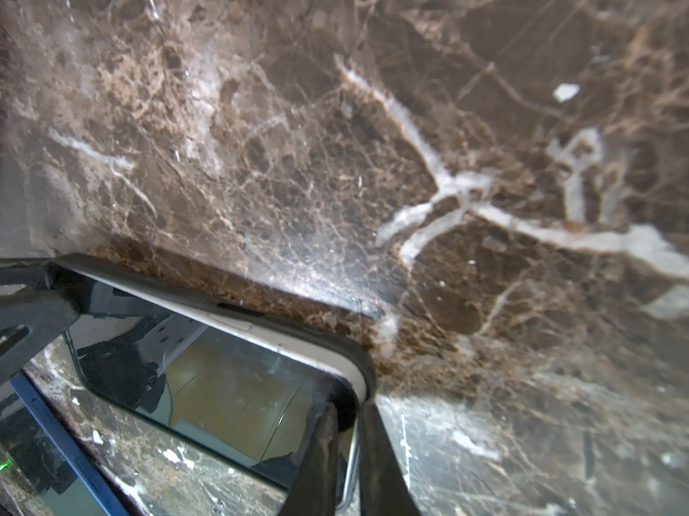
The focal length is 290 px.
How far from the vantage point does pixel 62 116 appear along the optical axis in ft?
0.392

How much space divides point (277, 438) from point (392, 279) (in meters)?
0.080

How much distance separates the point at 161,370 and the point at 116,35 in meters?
0.123

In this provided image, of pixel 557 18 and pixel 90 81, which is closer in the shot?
pixel 557 18

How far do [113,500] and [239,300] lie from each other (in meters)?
0.184

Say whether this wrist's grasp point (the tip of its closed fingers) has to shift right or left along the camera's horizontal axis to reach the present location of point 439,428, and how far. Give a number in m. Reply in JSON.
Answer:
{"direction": "right", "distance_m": 0.032}

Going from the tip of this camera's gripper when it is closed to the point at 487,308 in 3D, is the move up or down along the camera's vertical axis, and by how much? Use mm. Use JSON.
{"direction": "up", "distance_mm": 36}

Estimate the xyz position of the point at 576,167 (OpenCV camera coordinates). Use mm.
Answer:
(56, -21, 68)

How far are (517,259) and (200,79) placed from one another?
11.0 cm

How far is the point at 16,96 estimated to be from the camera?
0.410 ft

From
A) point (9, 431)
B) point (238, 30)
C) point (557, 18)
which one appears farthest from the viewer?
point (9, 431)

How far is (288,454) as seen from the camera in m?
0.119

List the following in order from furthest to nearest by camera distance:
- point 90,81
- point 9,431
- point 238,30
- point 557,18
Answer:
1. point 9,431
2. point 90,81
3. point 238,30
4. point 557,18

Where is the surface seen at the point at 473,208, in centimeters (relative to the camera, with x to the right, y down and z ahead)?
(3.5, -1.3, 7.8)

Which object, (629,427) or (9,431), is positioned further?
(9,431)

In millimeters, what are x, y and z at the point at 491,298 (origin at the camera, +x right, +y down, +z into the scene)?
(43, 11, 83)

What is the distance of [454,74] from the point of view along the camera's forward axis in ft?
0.234

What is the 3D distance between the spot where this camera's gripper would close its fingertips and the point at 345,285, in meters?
0.041

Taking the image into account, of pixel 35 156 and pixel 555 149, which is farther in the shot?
pixel 35 156

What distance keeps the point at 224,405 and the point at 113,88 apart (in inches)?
4.85

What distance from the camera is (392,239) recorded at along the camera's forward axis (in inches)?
3.45

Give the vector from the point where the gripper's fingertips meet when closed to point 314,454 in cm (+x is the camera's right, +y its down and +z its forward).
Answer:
(-0.8, -0.5, -2.3)

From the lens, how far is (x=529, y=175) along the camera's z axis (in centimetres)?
7.2

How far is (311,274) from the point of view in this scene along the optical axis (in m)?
0.100

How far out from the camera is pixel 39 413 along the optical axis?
0.612 ft

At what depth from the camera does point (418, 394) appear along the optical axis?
99 millimetres
